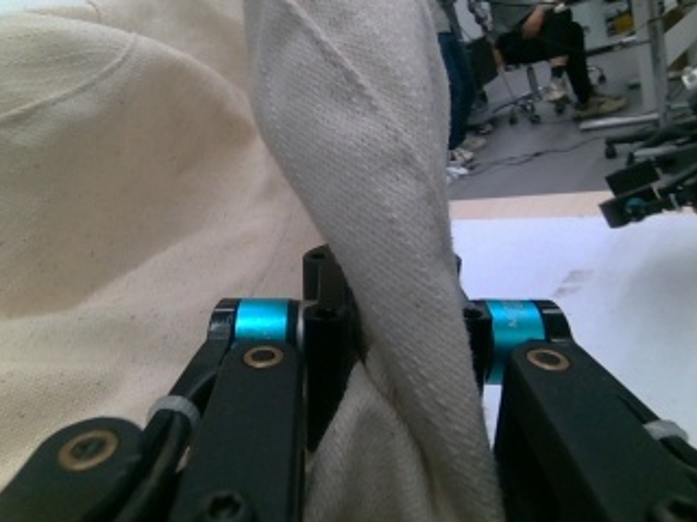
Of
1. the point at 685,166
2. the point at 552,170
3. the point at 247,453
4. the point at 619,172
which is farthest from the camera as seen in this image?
the point at 552,170

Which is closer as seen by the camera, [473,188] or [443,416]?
[443,416]

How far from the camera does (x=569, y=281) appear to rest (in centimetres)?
49.3

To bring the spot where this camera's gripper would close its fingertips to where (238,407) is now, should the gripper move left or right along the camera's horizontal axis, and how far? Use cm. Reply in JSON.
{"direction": "left", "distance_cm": 2.0}

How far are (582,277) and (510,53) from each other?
118.29 inches

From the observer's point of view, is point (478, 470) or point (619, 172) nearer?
point (478, 470)

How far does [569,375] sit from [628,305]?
1.382ft

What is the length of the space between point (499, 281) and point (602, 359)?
0.168 m

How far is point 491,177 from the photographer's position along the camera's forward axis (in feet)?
8.595

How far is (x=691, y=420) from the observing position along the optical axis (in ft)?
1.037

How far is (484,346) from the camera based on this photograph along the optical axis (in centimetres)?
9.0

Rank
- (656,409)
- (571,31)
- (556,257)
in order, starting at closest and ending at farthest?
(656,409) → (556,257) → (571,31)

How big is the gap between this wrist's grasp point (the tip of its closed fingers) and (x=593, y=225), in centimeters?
54.4

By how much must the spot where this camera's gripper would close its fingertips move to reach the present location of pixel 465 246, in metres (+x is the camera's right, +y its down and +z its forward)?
(0.151, -0.027, 0.531)

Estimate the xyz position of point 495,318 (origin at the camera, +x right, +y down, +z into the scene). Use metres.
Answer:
(0.028, 0.011, 0.090)

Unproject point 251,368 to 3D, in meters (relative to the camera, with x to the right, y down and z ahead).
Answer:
(-0.015, 0.016, 0.071)

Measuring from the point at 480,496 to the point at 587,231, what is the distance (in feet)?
1.840

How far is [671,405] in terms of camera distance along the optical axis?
33.0cm

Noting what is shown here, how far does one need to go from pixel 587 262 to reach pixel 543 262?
0.149ft

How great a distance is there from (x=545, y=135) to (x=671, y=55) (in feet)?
2.294

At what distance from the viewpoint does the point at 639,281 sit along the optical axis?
45.4 centimetres

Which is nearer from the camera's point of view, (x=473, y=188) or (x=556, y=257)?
(x=556, y=257)

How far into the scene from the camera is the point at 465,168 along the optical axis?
114.27 inches

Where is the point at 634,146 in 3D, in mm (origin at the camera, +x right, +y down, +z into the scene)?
(1363, -546, 2289)

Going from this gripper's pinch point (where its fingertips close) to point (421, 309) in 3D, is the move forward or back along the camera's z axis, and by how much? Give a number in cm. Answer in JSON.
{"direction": "back", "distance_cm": 3.9}

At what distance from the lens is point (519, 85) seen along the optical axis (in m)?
3.527

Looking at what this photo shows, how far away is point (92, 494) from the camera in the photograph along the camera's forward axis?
4.9 centimetres
